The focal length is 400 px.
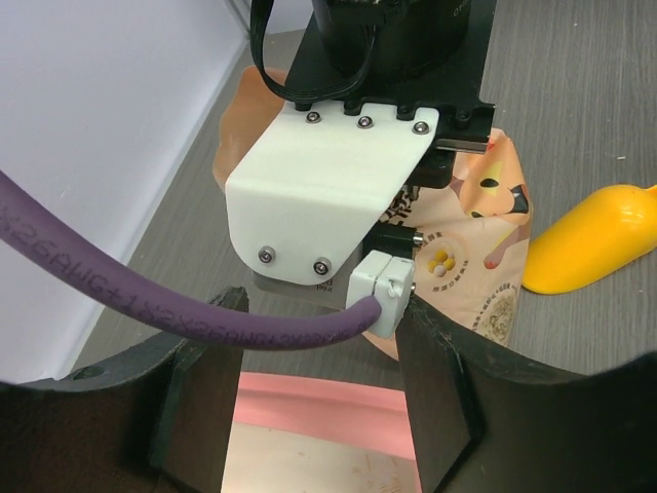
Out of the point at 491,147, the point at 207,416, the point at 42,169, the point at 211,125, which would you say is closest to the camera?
the point at 207,416

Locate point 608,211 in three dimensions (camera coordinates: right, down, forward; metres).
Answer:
(0.213, -0.029, 0.305)

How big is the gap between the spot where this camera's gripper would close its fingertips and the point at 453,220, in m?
0.132

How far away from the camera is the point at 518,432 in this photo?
0.186 feet

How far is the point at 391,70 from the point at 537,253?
0.255 metres

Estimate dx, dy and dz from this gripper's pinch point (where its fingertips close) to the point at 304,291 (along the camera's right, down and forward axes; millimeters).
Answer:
(-5, -4, -14)

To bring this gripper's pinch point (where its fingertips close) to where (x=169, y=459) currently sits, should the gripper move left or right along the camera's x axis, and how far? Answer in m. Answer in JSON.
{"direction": "left", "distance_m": 0.027}

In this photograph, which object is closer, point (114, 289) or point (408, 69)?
point (114, 289)

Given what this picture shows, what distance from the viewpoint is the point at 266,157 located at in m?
0.133

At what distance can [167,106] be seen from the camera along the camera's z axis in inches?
24.49

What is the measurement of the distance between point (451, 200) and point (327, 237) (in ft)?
0.573

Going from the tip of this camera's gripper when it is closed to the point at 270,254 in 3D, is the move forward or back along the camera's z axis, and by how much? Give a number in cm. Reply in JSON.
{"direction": "back", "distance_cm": 2.0}

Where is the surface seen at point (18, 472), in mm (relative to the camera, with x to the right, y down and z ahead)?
(-34, 25, 44)

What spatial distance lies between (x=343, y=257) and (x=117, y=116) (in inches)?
21.88

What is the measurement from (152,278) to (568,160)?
1.605 ft

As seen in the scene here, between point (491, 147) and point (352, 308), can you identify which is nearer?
point (352, 308)

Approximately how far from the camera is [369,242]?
123mm

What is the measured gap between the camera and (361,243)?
123mm

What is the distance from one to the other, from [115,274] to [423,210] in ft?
0.710

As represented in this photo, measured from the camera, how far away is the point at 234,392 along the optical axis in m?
0.128

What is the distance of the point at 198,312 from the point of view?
7.4 cm

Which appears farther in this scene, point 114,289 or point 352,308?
point 352,308

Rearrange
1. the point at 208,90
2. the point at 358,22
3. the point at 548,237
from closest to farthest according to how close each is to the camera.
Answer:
the point at 358,22 < the point at 548,237 < the point at 208,90

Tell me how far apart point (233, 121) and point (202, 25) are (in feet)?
1.814

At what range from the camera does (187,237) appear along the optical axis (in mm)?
526

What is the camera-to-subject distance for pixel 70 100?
0.497 metres

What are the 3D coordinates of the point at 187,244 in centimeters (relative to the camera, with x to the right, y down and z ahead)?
(-18.4, -0.5, 52.0)
